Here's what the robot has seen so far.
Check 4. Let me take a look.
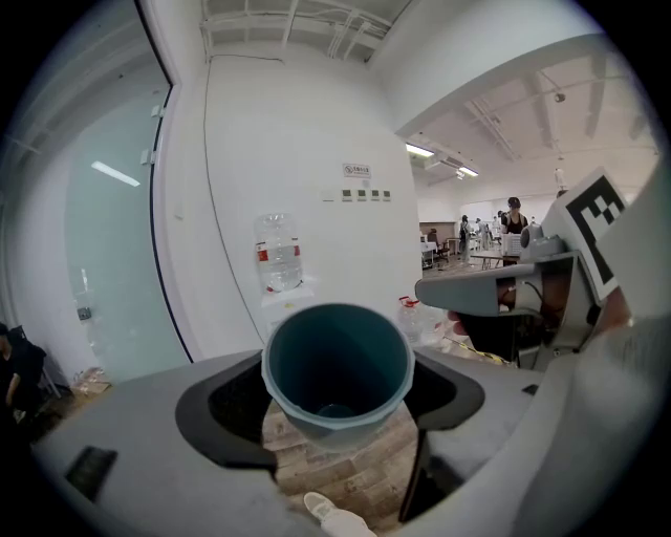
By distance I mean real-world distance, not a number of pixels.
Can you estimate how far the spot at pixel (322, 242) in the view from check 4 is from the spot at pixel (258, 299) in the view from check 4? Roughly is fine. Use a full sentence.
The Euclidean distance from the spot at pixel (258, 299) in the view from check 4 to the spot at pixel (322, 242) in the view from check 4 measures 63 centimeters.

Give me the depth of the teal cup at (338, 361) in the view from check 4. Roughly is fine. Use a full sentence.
Seen from the camera, the teal cup at (338, 361) in the view from check 4 lies at a depth of 10 centimeters.

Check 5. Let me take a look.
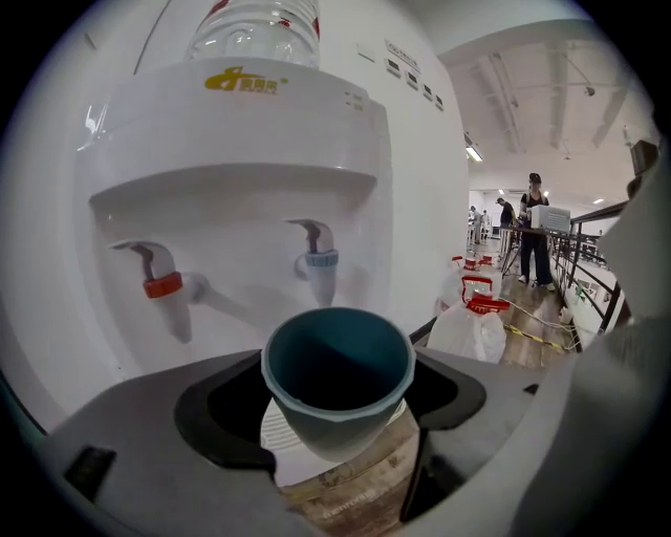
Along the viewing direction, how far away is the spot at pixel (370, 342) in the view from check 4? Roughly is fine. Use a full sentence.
The spot at pixel (370, 342) in the view from check 4 lies at roughly 10 centimeters from the camera.

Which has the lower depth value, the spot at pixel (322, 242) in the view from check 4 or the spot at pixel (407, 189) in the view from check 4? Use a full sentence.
Looking at the spot at pixel (322, 242) in the view from check 4 and the spot at pixel (407, 189) in the view from check 4, the camera sits closer to the spot at pixel (322, 242) in the view from check 4.

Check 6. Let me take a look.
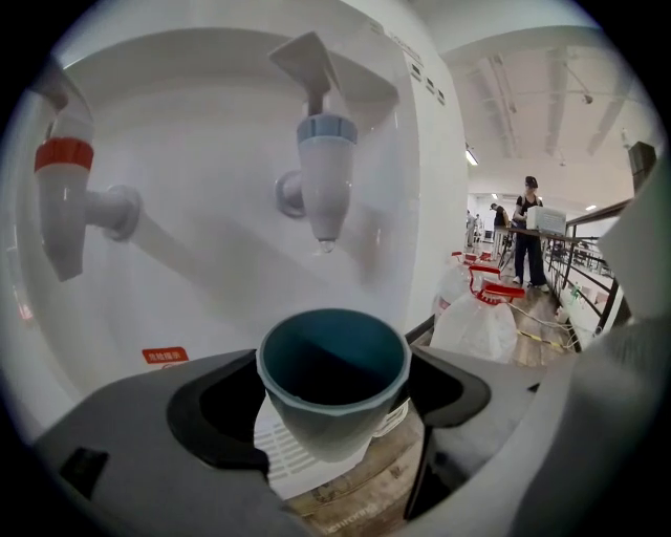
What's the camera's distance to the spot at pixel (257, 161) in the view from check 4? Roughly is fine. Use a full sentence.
Seen from the camera, the spot at pixel (257, 161) in the view from check 4 lies at a depth of 93 centimeters.

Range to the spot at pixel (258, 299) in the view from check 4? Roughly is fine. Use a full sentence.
The spot at pixel (258, 299) in the view from check 4 appears at a camera distance of 105 centimeters.

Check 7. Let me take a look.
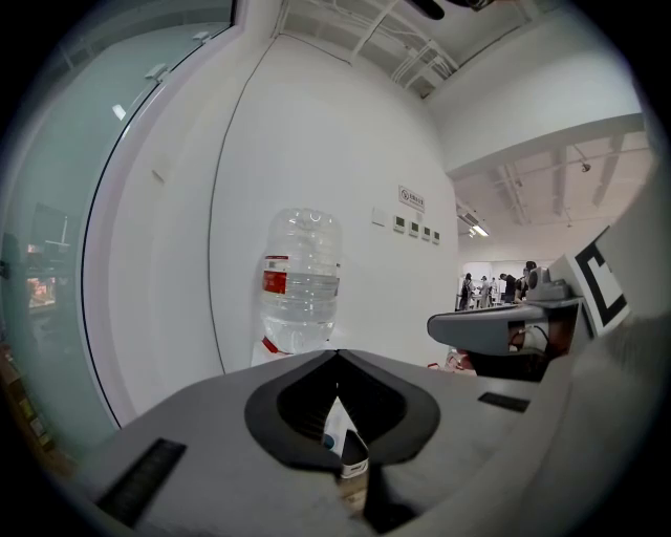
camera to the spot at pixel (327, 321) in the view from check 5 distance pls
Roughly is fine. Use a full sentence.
Seen from the camera, the spot at pixel (327, 321) in the view from check 5 lies at a depth of 10 centimeters.

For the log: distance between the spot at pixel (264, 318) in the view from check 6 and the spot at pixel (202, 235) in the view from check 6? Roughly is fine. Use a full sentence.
A string stretched from the spot at pixel (264, 318) in the view from check 6 to the spot at pixel (202, 235) in the view from check 6 would measure 7 centimeters.

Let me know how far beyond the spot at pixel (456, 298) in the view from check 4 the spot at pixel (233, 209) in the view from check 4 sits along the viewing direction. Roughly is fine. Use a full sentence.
The difference in camera distance, the spot at pixel (233, 209) in the view from check 4 minus the spot at pixel (456, 298) in the view from check 4, is 80 centimeters.

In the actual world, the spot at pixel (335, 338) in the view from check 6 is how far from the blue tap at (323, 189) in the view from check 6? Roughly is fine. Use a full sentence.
In the real scene, the spot at pixel (335, 338) in the view from check 6 and the blue tap at (323, 189) in the view from check 6 are separated by 9 centimeters, point to point.

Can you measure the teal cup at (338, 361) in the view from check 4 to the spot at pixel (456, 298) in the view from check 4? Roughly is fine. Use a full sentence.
Going straight from the teal cup at (338, 361) in the view from check 4 to the spot at pixel (456, 298) in the view from check 4 covers 11 centimeters.

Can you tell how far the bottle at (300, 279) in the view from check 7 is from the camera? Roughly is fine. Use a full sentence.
From the lens, the bottle at (300, 279) in the view from check 7 is about 42 centimeters away.

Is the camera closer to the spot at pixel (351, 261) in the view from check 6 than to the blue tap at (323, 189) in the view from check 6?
no

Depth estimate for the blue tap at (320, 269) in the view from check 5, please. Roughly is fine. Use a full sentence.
From the lens, the blue tap at (320, 269) in the view from check 5 is about 11 centimeters away.

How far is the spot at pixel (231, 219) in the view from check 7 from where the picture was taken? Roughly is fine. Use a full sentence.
In camera coordinates, the spot at pixel (231, 219) in the view from check 7 has a depth of 54 centimeters.

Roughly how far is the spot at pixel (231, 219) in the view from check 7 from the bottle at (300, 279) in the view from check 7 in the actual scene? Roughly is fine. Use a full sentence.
The segment joining the spot at pixel (231, 219) in the view from check 7 and the bottle at (300, 279) in the view from check 7 has a length of 40 centimeters.

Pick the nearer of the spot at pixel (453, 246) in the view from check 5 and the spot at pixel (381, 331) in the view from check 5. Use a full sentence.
Of the spot at pixel (453, 246) in the view from check 5 and the spot at pixel (381, 331) in the view from check 5, nearest the camera position is the spot at pixel (381, 331) in the view from check 5.

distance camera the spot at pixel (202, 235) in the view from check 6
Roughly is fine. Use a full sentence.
The spot at pixel (202, 235) in the view from check 6 appears at a camera distance of 8 centimeters.

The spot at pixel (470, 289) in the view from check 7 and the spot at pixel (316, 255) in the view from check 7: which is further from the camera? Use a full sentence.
When the spot at pixel (470, 289) in the view from check 7 and the spot at pixel (316, 255) in the view from check 7 are compared by camera distance, the farther is the spot at pixel (470, 289) in the view from check 7.

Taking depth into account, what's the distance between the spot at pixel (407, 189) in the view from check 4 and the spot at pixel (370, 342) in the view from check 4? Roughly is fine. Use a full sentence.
The vector from the spot at pixel (407, 189) in the view from check 4 to the spot at pixel (370, 342) in the view from check 4 has a length of 178 centimeters.

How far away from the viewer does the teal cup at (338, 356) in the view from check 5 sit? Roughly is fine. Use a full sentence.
The distance from the camera to the teal cup at (338, 356) in the view from check 5 is 10 centimeters.

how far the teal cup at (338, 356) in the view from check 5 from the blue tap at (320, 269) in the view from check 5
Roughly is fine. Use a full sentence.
Measured in 3D, the distance from the teal cup at (338, 356) in the view from check 5 to the blue tap at (320, 269) in the view from check 5 is 6 centimeters.

